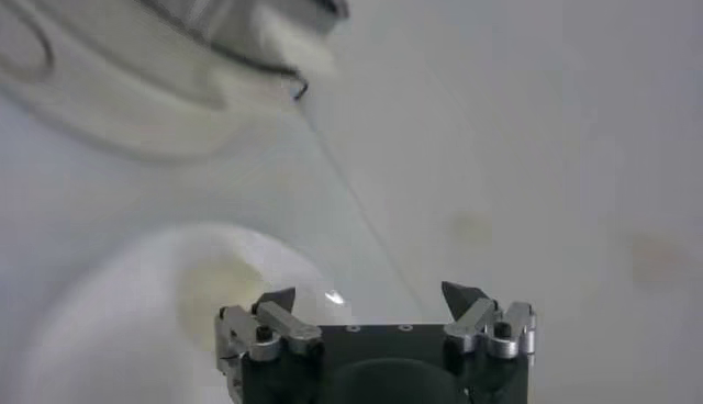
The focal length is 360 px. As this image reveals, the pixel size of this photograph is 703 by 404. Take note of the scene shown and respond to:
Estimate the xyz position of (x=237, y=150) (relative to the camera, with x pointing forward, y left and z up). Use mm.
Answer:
(495, 159, 79)

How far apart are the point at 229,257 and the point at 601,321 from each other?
0.487 metres

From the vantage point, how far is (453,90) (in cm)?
55.4

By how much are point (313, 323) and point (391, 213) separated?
0.900 feet

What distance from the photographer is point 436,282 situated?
23.46 inches

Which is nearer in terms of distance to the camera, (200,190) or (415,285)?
(200,190)

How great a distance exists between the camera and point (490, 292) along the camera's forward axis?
1.818ft

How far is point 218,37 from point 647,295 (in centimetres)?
56.3

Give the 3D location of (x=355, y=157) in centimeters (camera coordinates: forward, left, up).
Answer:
(64.5, -0.2, 9.1)

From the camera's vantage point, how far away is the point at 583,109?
473mm

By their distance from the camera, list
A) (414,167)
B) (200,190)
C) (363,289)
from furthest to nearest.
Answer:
(414,167) → (363,289) → (200,190)

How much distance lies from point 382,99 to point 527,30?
0.232 meters

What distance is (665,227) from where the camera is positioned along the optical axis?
0.443m

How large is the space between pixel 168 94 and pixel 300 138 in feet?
1.209

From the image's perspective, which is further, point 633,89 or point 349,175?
point 349,175

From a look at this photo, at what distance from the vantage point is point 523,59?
1.650 feet

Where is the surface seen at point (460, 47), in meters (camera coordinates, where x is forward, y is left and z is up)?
(0.543, -0.161, 0.242)

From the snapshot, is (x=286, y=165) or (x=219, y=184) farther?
(x=286, y=165)

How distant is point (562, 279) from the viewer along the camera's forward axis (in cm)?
50.4

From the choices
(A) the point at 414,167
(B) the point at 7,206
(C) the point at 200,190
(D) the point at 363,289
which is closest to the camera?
(B) the point at 7,206

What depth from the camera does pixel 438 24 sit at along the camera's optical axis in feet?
1.849

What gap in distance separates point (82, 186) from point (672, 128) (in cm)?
63.3

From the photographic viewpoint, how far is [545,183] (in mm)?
504
